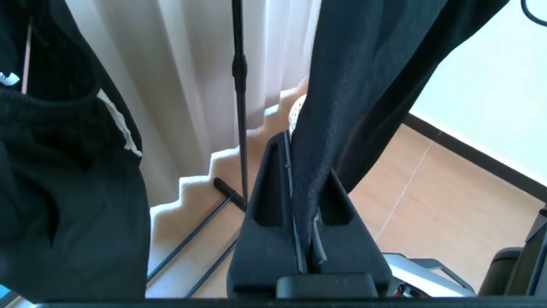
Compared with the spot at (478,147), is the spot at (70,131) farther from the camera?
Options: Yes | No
No
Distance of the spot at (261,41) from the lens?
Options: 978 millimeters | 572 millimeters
978 millimeters
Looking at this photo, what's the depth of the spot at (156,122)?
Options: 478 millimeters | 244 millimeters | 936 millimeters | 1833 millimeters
936 millimeters
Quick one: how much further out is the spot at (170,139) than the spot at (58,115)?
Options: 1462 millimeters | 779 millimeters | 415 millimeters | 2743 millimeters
779 millimeters
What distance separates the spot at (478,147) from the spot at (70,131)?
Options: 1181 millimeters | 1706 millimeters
1706 millimeters
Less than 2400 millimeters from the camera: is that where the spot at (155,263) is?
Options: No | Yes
Yes
